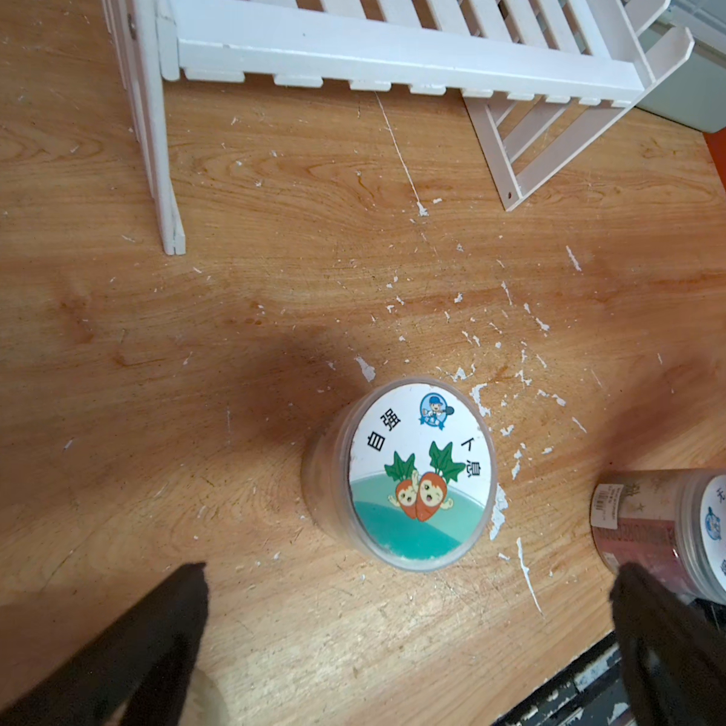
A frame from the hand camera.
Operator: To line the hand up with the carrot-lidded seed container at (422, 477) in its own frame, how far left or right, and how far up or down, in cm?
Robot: right by 0.8 cm, then down by 4.7 cm
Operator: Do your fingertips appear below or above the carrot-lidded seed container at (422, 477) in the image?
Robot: below
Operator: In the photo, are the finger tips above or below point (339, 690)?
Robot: above
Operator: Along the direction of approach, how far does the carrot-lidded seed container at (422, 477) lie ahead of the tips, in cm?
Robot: 8.3 cm
